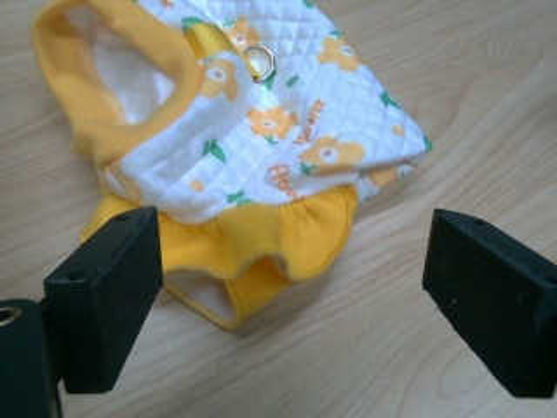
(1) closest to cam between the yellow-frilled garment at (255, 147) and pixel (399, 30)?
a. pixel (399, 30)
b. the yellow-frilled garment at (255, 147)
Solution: b
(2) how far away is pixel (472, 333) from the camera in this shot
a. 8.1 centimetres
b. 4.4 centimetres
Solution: a
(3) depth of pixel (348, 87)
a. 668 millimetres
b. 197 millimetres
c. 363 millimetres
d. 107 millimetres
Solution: b
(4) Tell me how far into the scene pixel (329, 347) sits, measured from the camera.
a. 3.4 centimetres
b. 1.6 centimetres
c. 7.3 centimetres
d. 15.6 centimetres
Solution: d
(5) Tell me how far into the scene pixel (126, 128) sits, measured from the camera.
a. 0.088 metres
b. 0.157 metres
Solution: b
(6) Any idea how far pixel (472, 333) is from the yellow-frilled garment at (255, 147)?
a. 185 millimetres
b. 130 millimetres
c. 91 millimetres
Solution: b
